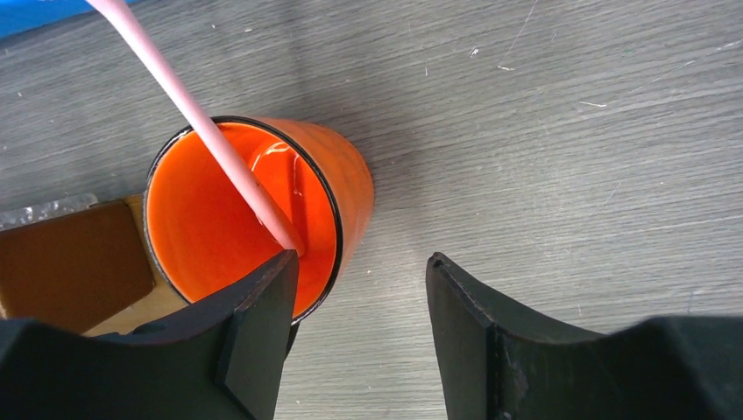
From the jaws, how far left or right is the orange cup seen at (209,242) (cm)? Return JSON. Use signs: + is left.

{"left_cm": 7.3}

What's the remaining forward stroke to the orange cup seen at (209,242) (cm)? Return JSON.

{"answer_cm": 2.5}

